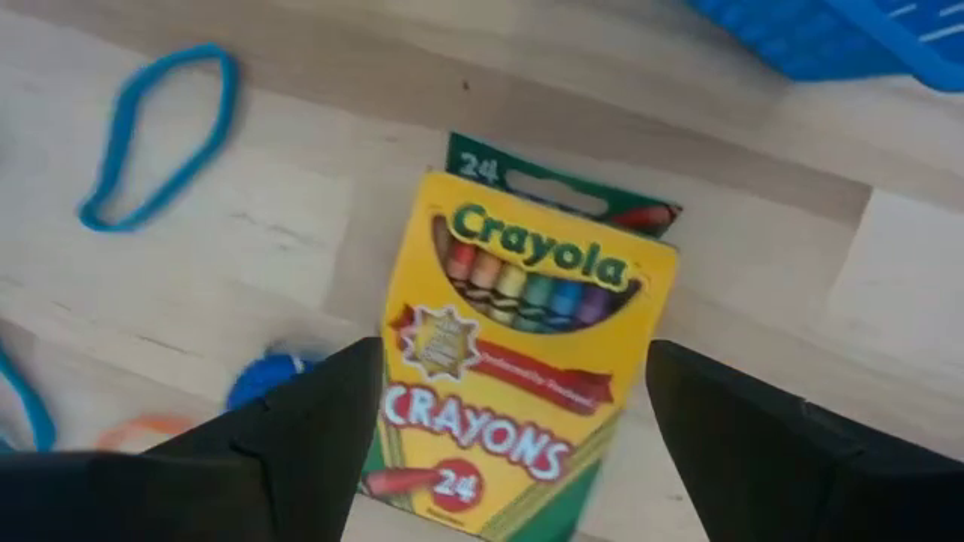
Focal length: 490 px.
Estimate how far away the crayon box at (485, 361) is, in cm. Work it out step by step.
True size ~ 7.1 cm
Opposite edges: (381, 328), (622, 406)
Size in the image = sqrt((622 - 381)**2 + (406 - 328)**2) = 253 px
Depth = focal length * true size / size in the image = 490 * 7.1 / 253 = 13.8 cm
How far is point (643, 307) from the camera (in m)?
0.132
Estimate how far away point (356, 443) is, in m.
0.089
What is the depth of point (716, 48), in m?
0.143
